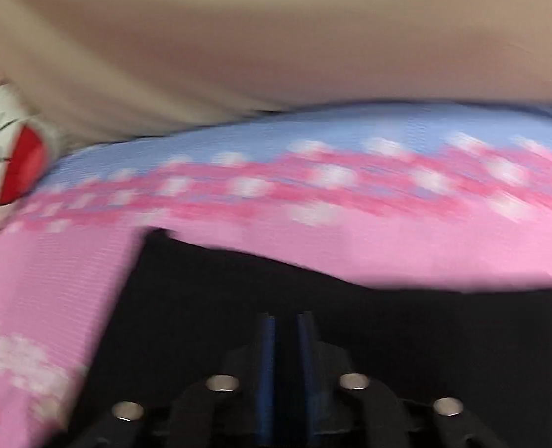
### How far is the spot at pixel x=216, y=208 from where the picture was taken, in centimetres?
~32.5 cm

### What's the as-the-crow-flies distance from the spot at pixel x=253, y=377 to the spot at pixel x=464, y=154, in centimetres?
~33.9 cm

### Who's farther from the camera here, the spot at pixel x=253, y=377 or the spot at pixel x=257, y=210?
The spot at pixel x=257, y=210

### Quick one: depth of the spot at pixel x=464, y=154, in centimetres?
~29.9 cm

